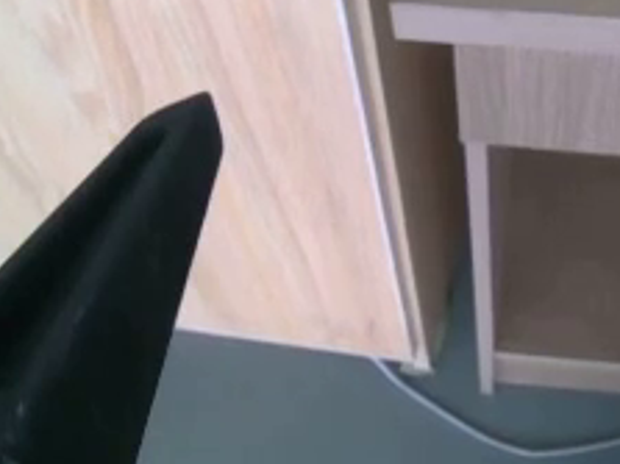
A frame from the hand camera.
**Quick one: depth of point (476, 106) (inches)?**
21.2

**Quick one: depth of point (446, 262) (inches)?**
39.4

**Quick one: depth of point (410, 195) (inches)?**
29.4

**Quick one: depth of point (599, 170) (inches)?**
40.7

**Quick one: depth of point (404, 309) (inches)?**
35.2

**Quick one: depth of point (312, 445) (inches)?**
42.3

